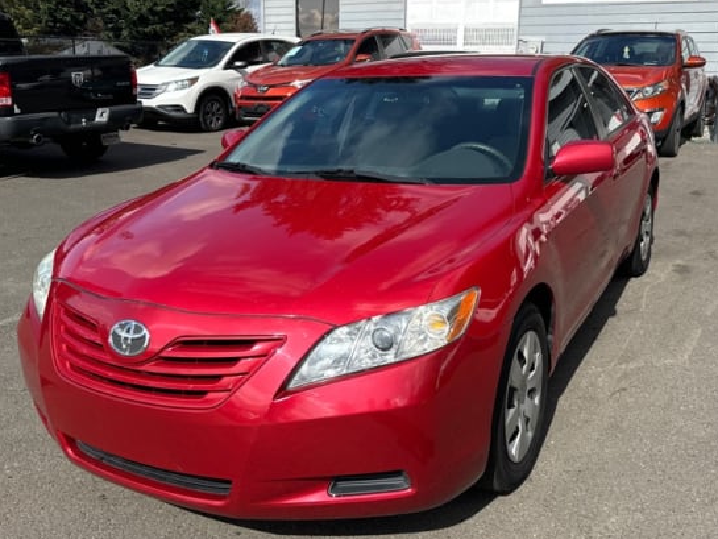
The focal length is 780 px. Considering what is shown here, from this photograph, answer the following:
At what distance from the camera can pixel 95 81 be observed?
30.1 ft

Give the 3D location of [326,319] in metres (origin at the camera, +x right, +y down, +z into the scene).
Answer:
(-0.10, 0.15, 2.35)

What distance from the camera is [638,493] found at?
9.58 feet

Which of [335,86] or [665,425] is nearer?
[665,425]

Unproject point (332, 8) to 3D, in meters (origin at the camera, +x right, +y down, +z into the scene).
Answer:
(-0.62, -6.17, 18.31)

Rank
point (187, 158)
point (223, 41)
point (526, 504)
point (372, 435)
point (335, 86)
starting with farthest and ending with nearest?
point (223, 41)
point (187, 158)
point (335, 86)
point (526, 504)
point (372, 435)

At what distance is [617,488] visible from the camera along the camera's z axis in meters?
2.96

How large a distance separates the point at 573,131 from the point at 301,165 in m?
1.39

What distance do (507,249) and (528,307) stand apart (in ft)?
0.83

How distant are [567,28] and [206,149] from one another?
8.30m

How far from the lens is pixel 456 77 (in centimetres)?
394

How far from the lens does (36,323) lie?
2855 mm

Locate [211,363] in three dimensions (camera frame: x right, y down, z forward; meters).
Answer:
(-0.44, 0.28, 2.38)

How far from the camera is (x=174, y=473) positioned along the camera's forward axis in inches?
97.9

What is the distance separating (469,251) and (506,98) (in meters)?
1.32

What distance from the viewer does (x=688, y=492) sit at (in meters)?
2.92

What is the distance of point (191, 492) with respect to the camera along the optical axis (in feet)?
8.12

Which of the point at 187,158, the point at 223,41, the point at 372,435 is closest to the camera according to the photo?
the point at 372,435

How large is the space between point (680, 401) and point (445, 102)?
1.79 metres

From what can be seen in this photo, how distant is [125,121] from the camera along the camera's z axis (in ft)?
31.5

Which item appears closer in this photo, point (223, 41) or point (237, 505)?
point (237, 505)

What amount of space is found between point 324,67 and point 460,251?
10680 millimetres

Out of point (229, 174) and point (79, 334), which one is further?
point (229, 174)
